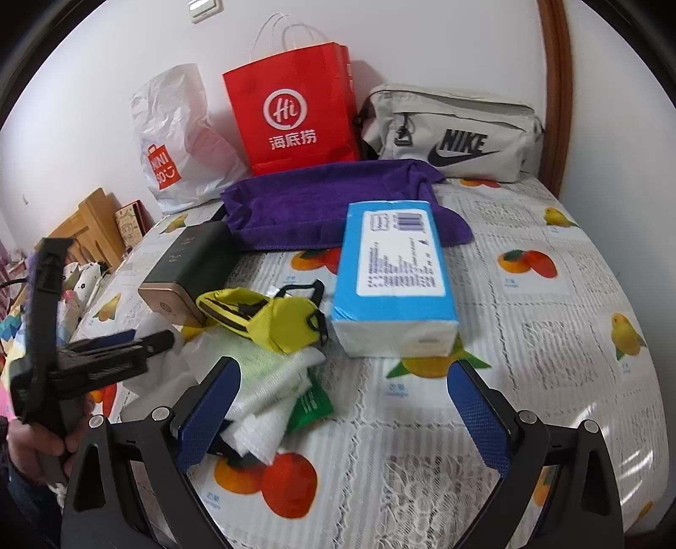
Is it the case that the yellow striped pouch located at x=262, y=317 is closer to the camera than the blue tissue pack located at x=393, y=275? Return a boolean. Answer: True
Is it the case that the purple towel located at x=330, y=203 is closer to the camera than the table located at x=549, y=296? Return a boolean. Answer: False
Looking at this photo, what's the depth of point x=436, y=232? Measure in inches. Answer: 8.9 in.
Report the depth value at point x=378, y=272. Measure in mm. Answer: 197 mm.
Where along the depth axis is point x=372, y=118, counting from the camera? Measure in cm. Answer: 43.5 cm.
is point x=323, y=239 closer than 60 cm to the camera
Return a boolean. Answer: True
